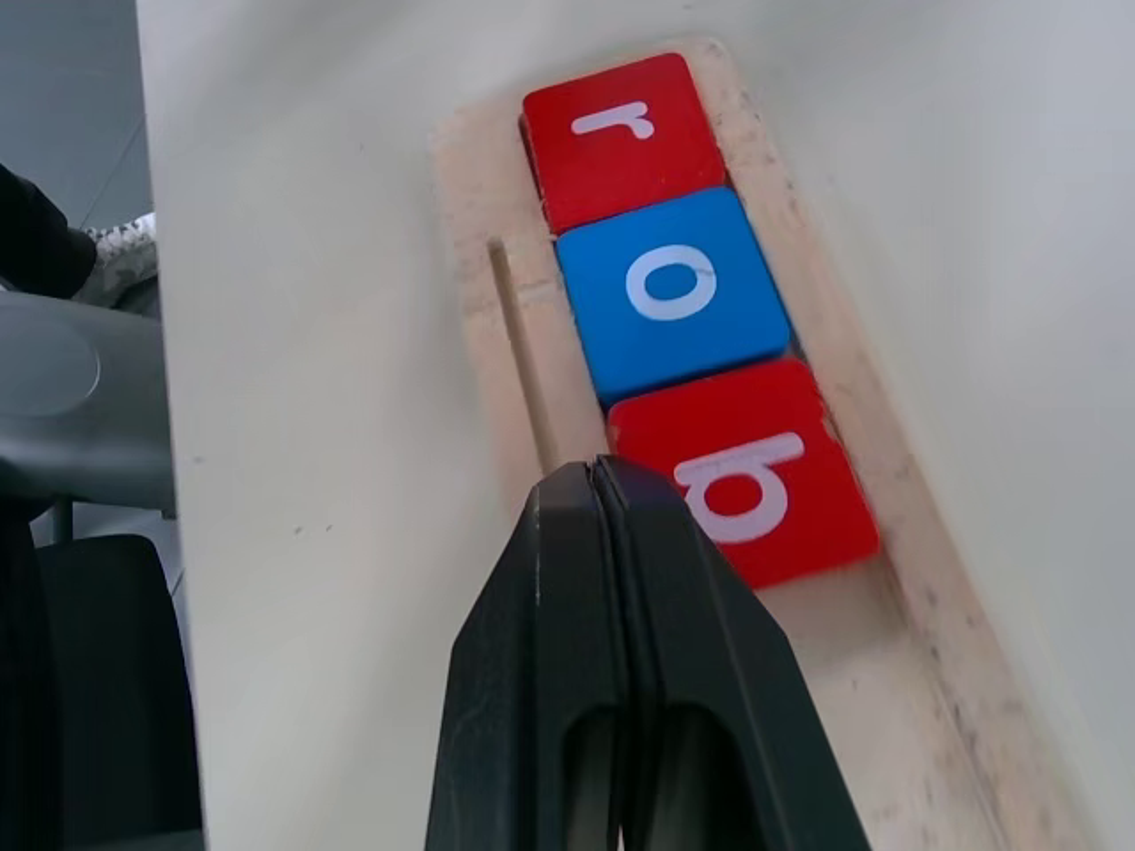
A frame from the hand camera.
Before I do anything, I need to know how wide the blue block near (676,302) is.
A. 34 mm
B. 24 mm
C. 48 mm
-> A
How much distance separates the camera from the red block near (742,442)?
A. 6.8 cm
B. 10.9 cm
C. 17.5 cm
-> B
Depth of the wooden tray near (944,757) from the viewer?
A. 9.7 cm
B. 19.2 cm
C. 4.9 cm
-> A
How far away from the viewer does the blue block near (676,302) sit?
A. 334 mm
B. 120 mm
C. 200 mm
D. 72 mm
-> B
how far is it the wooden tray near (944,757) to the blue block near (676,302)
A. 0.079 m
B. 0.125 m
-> A
